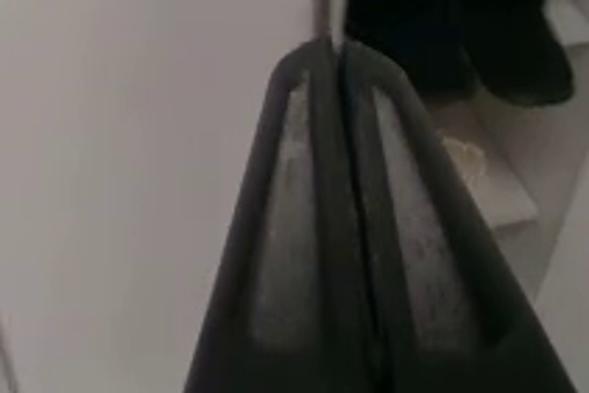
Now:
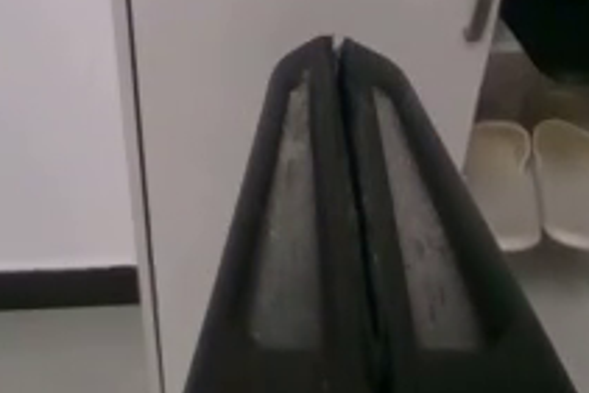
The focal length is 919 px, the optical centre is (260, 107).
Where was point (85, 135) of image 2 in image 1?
out of view
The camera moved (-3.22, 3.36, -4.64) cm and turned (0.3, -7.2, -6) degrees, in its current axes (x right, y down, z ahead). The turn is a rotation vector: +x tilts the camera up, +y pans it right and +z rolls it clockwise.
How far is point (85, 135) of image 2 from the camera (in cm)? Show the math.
Match in image 1: out of view, so can't triangulate
Estimated depth ≈ 94.4 cm
